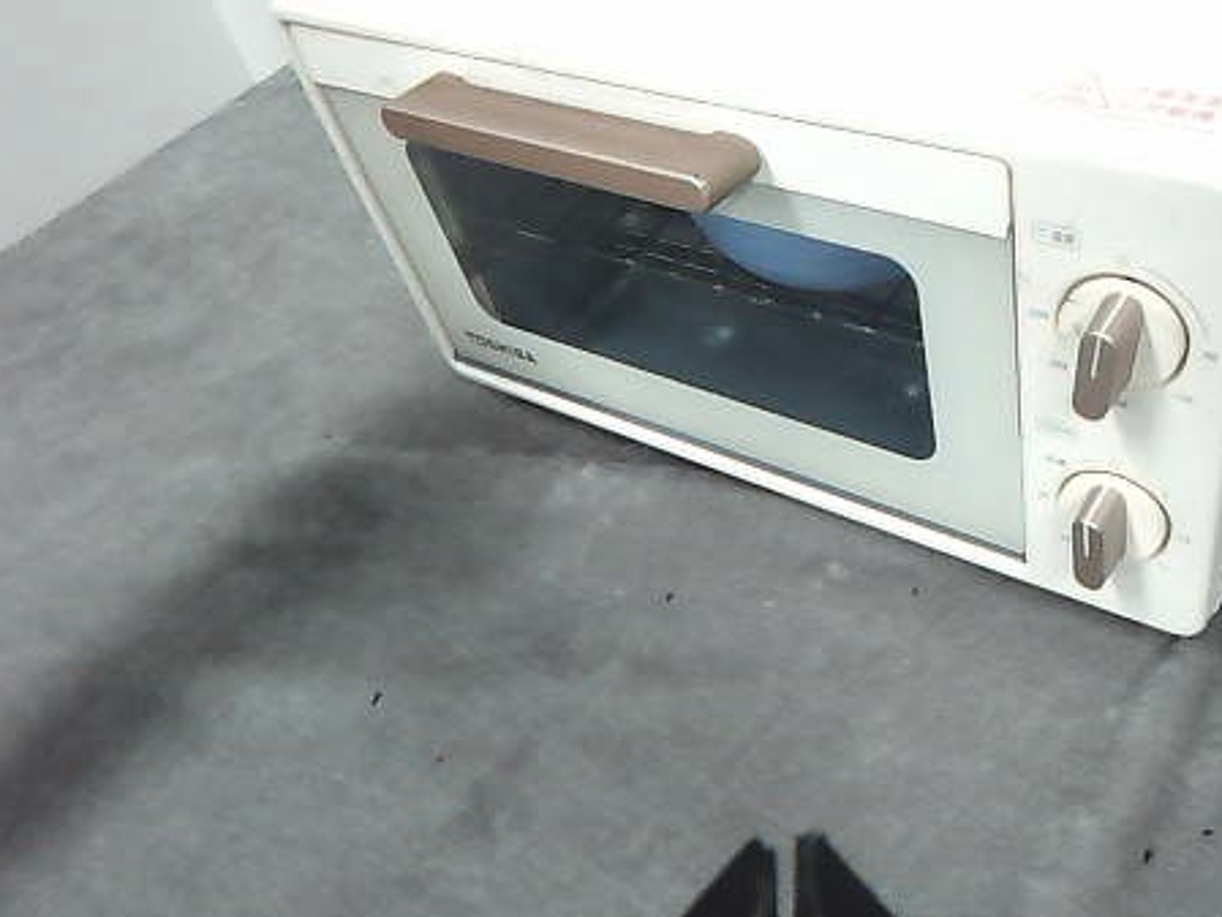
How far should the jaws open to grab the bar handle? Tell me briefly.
Somewhere near 0.024 m.
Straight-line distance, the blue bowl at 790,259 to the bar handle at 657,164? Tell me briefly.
Approximately 0.057 m.
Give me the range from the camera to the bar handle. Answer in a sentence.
I'd estimate 0.361 m.
